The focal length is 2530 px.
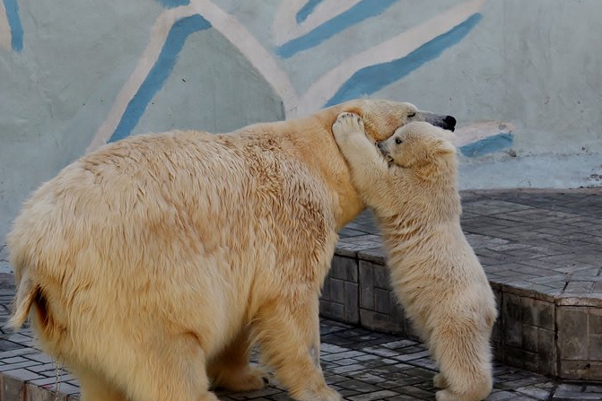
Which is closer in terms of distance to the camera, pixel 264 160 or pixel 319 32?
pixel 264 160

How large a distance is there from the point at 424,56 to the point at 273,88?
0.93 m

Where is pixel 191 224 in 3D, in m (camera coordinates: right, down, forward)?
(-0.31, 0.07, 7.26)

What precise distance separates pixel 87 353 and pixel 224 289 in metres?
0.50

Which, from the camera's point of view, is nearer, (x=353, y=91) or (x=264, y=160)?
(x=264, y=160)

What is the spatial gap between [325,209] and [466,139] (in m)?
5.57

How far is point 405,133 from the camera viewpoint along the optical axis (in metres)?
8.07

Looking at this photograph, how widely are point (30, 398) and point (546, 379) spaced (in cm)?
175

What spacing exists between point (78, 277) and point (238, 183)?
0.79m

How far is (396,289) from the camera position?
8.21 meters

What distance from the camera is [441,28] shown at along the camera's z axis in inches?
519

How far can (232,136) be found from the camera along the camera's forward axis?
311 inches

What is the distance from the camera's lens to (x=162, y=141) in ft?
24.7

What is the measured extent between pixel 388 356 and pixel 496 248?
112cm

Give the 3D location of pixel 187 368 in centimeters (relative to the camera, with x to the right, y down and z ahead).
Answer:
(-32, 47, 710)

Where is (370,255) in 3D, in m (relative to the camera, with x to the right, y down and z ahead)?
(0.27, 0.22, 9.96)

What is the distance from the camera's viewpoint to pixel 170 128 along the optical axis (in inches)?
495

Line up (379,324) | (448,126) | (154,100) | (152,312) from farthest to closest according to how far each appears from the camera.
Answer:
(154,100) > (379,324) > (448,126) > (152,312)

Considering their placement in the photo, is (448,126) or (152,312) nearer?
(152,312)

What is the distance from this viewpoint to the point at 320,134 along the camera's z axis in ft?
26.5

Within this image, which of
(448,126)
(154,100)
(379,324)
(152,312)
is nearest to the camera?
(152,312)

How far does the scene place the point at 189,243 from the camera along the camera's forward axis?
721 cm

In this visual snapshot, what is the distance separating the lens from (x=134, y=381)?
7.04 meters
